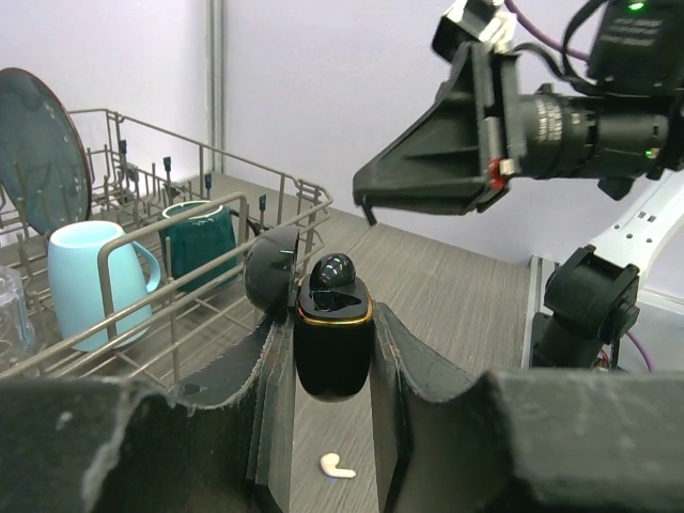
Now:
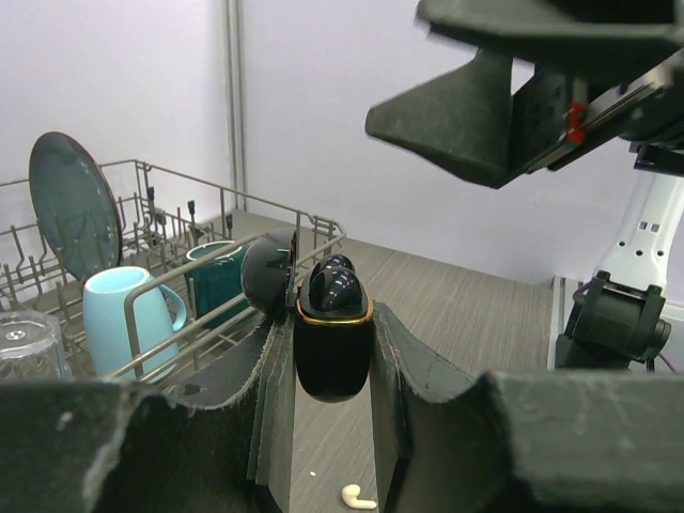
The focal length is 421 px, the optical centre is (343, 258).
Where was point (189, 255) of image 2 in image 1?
[165, 213]
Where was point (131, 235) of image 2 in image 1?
[101, 191]
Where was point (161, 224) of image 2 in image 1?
[134, 181]
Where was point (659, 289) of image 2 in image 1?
[637, 269]
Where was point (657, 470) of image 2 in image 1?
on the gripper
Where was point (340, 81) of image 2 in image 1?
[330, 41]
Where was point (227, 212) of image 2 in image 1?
[205, 172]
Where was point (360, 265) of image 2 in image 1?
[343, 233]
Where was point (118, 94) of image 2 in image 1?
[87, 34]
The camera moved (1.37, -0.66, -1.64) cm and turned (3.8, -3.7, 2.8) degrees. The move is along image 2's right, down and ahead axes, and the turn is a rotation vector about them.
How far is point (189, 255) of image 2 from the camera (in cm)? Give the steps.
In image 1: (165, 213)
Lens distortion: small
With the camera's turn undone = (165, 213) rotated by (-3.8, 3.7, -2.8) degrees = (196, 250)
Parallax in x = 196 - 189 = 7 px, too small to triangulate
Depth ≈ 50.2 cm
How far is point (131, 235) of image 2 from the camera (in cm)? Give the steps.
In image 1: (101, 191)
Lens distortion: small
With the camera's turn undone = (101, 191) rotated by (-3.8, 3.7, -2.8) degrees = (135, 232)
Parallax in x = 135 - 131 = 4 px, too small to triangulate
Depth ≈ 75.5 cm
